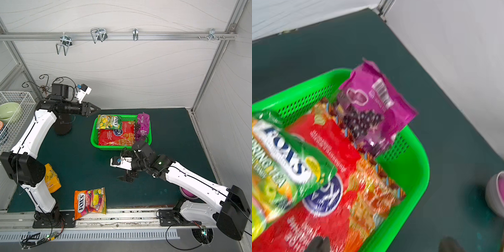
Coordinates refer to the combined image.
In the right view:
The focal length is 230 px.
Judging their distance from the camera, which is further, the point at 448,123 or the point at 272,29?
the point at 448,123

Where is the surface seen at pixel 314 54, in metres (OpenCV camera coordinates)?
(-0.149, -0.159, 0.538)

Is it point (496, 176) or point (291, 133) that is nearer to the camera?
point (291, 133)

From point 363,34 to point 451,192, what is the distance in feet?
1.560

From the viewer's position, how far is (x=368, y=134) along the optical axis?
15.89 inches

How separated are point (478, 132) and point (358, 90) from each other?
0.529 m

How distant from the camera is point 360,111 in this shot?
0.392 m

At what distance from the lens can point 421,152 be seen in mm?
443

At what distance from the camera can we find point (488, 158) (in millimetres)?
722

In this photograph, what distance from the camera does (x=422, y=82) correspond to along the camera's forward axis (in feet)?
2.346

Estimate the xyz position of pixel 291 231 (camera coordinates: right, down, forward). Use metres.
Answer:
(-0.103, 0.118, 0.279)

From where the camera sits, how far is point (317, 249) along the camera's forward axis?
3.59 inches

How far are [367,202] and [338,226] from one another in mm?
62

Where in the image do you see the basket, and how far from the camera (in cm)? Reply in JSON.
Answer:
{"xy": [420, 167], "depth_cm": 43.4}

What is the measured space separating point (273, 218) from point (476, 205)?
0.521m

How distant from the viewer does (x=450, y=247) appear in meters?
0.088

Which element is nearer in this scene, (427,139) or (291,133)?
(291,133)

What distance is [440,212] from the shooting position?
1.732 ft
